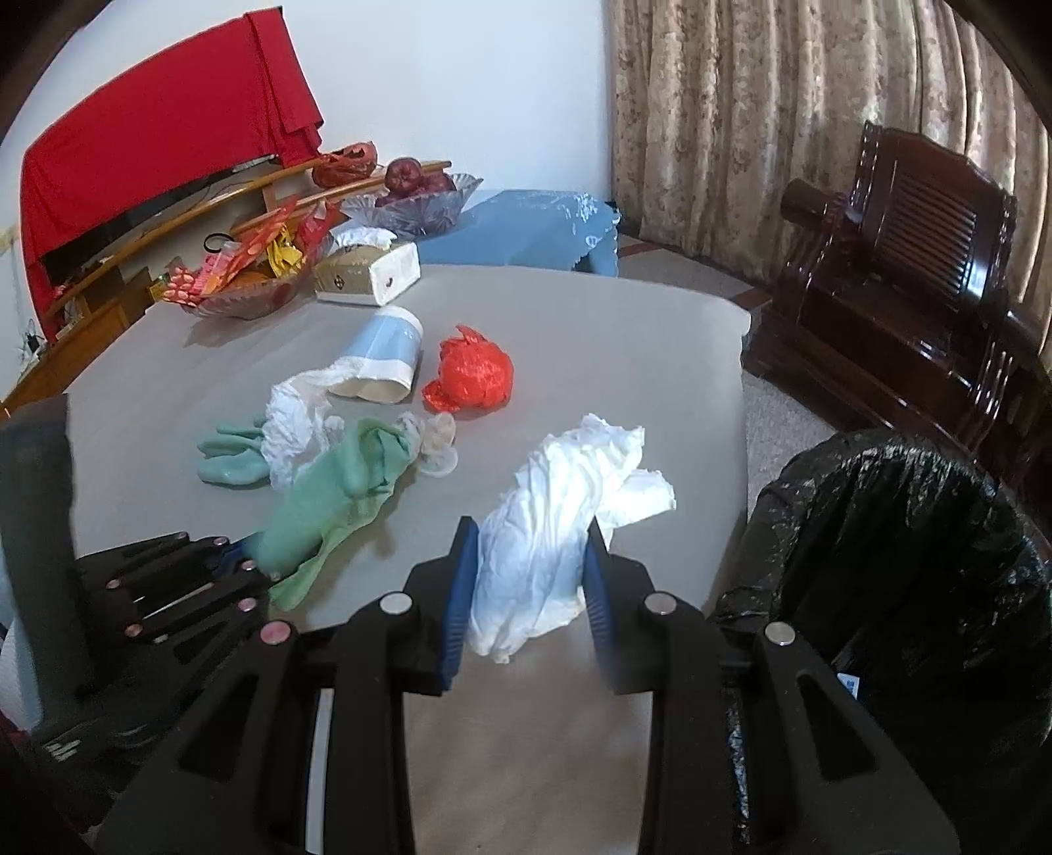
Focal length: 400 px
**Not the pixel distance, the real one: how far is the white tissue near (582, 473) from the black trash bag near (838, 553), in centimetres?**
26.3 centimetres

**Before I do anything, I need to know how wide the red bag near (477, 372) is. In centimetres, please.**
5.3 centimetres

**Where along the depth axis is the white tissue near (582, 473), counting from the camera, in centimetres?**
12.4 centimetres

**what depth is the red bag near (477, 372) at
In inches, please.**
10.5 inches

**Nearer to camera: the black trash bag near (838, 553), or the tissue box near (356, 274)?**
The black trash bag

